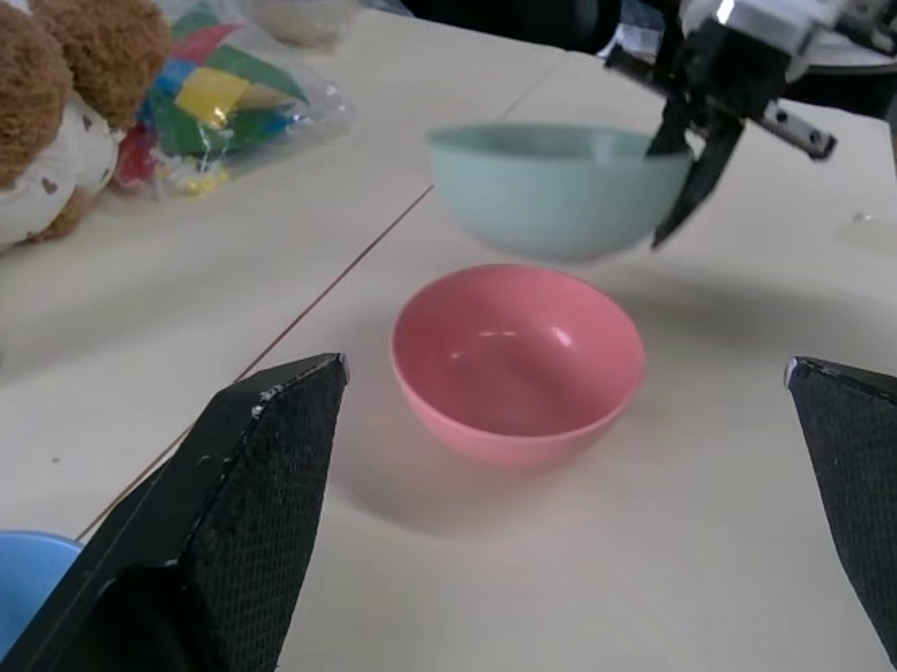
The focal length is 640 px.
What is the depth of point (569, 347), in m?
0.35
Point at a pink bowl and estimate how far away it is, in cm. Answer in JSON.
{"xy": [515, 361], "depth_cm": 36.0}
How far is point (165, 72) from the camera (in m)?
0.47
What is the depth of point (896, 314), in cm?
44.4
